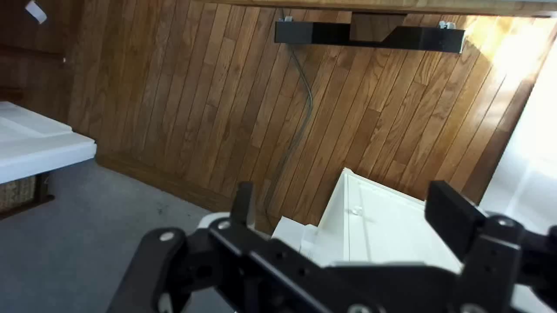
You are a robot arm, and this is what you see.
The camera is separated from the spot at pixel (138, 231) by 195.7 cm.
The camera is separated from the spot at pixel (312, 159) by 142.4 cm.
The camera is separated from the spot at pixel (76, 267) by 212.3 cm.
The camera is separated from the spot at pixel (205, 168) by 162.6 cm.
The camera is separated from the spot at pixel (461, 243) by 13.1 cm.
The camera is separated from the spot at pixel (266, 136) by 148.3 cm.
